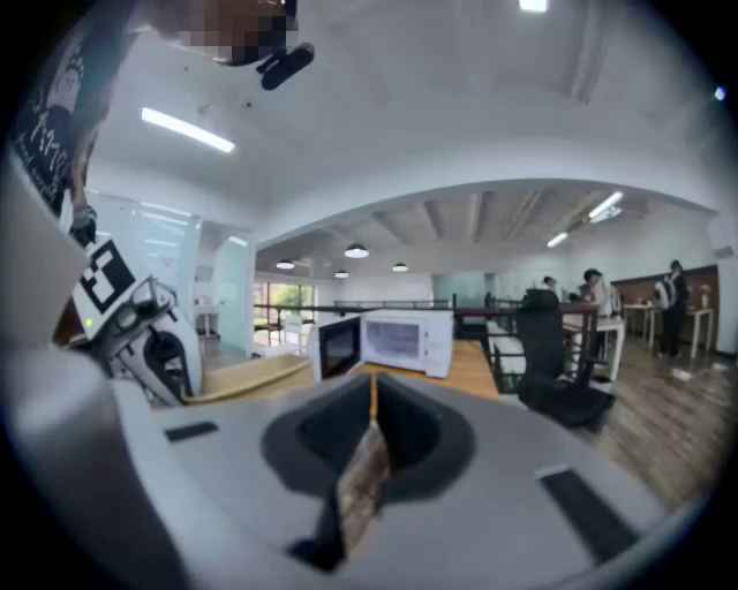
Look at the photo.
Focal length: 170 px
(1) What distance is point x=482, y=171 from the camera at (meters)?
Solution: 1.3 m
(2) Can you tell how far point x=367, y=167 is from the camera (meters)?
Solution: 1.9 m
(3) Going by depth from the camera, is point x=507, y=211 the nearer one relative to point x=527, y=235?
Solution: yes
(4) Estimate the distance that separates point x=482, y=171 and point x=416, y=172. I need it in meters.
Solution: 0.7 m
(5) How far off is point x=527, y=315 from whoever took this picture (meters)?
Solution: 1.0 m
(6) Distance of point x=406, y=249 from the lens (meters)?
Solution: 7.3 m
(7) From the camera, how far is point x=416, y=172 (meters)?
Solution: 1.6 m
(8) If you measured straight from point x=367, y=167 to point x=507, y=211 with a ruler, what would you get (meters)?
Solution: 4.6 m
